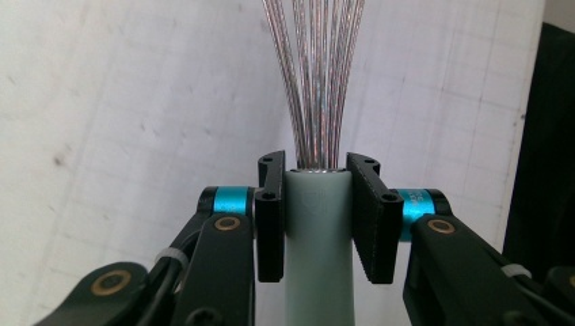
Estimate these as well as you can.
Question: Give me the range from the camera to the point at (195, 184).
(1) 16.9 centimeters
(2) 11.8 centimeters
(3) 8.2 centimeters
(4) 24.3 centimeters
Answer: (1) 16.9 centimeters

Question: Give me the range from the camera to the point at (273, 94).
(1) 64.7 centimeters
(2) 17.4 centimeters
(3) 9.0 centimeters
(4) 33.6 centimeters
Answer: (2) 17.4 centimeters

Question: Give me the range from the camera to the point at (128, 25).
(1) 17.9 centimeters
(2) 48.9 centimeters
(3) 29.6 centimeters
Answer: (1) 17.9 centimeters

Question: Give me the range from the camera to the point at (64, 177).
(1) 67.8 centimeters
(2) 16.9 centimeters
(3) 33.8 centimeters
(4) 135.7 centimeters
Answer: (2) 16.9 centimeters

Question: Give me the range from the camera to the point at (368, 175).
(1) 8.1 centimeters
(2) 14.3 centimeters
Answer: (1) 8.1 centimeters

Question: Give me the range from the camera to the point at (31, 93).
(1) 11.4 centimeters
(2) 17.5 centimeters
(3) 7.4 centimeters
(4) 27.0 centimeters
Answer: (2) 17.5 centimeters

